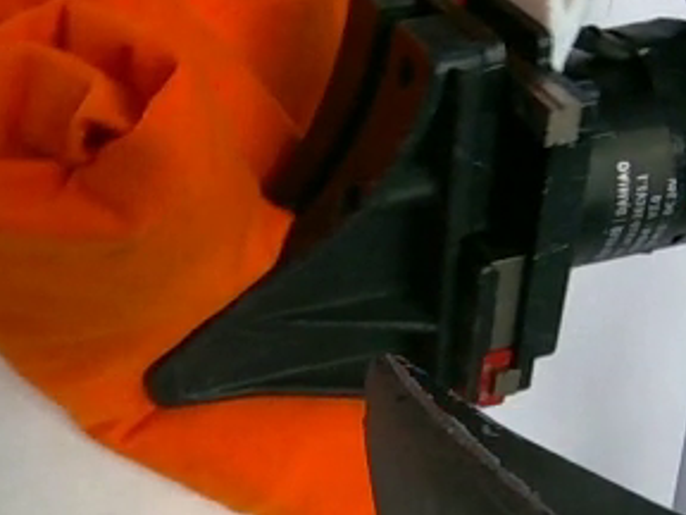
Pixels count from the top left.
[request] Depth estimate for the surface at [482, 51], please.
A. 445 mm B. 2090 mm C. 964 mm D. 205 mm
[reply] D
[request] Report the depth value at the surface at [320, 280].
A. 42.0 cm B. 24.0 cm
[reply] B
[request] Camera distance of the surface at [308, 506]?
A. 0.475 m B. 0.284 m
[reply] B
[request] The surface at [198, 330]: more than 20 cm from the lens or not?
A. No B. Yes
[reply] B
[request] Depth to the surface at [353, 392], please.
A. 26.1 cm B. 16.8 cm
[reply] A
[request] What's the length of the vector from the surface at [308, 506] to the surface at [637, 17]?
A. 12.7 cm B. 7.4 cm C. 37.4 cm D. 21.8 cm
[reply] C
